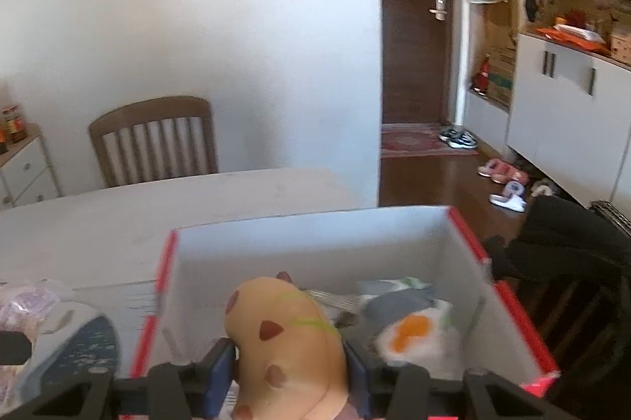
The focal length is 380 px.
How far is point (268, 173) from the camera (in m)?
0.675
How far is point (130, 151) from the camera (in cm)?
125.4
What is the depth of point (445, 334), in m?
0.266
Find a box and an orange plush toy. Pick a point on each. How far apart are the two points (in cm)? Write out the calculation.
Box: at (330, 252), depth ≈ 37.9 cm
Orange plush toy: at (294, 389), depth ≈ 11.3 cm
Difference across the image ≈ 6.1 cm
Depth difference = 37.9 - 11.3 = 26.6 cm
Distance = √(difference across the image² + depth difference²) = √(6.1² + 26.6²) = 27.3 cm
